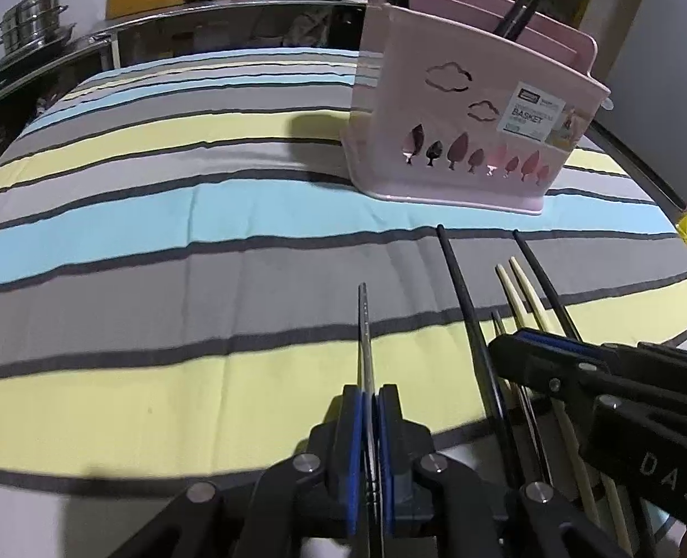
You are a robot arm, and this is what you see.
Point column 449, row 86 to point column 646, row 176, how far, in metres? about 1.143 m
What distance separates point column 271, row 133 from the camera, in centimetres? about 22.6 cm
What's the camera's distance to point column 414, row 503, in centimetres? about 6.3 cm
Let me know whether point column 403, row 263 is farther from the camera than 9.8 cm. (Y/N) Y
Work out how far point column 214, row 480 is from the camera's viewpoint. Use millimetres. about 94 mm
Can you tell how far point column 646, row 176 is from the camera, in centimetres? about 75.8 cm
